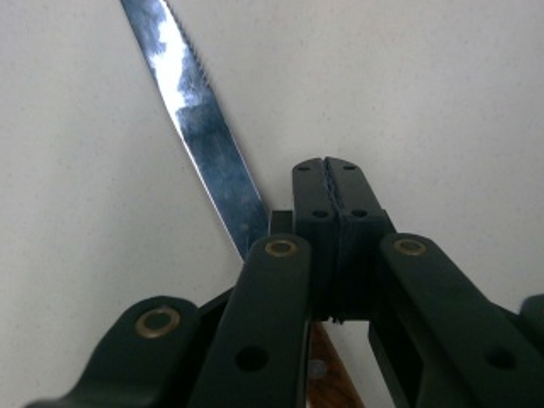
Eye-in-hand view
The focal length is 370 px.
Operator: how far between the spot at pixel x=539, y=155 and the spot at pixel x=58, y=213
Measure in centimeters.
Robot: Approx. 15.5 cm.
Operator: What distance is the wooden-handled knife at x=201, y=128 from the camera at? Measure in centimeters. If something is missing from the image, reply "missing".
Robot: Approx. 11.8 cm.
Operator: What distance is the spot at pixel x=45, y=102 from the camera at? Measure in centimeters.
Robot: Approx. 12.1 cm.
